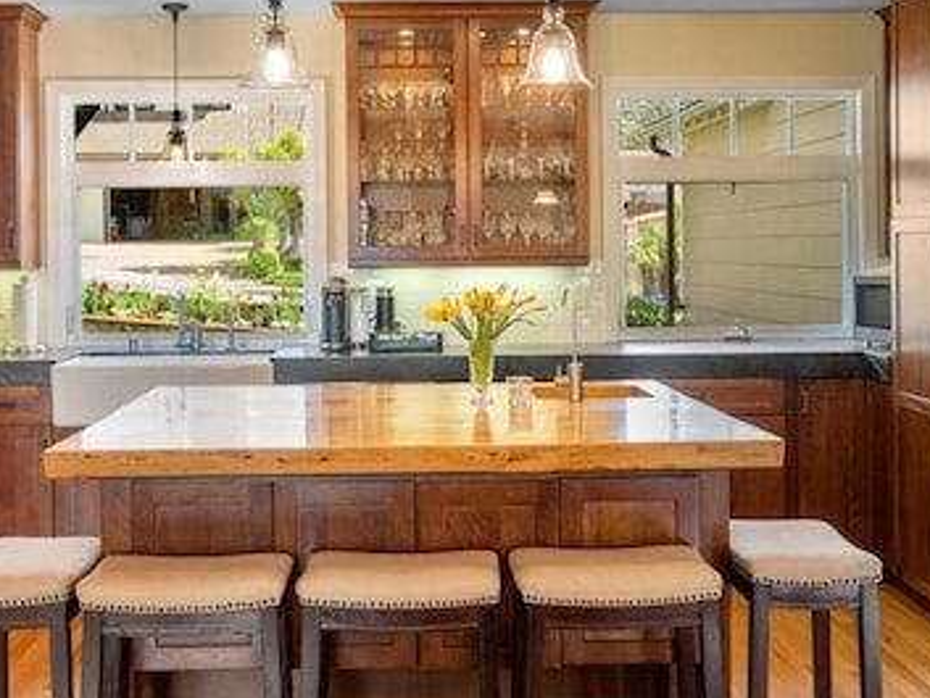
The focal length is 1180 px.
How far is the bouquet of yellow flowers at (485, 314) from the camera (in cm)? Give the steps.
Edges: (428, 320), (545, 307)
Actual size ≈ 33.1 cm
Apparent size = √((545 − 428)² + (320 − 307)²) = 118 px
Depth = focal length × actual size ÷ apparent size = 1180 × 33.1 ÷ 118 = 331.0 cm
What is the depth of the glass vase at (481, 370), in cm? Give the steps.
Edges: (481, 341), (481, 405)
Actual size ≈ 18.6 cm
Apparent size = 405 − 341 = 64 px
Depth = focal length × actual size ÷ apparent size = 1180 × 18.6 ÷ 64 = 342.9 cm
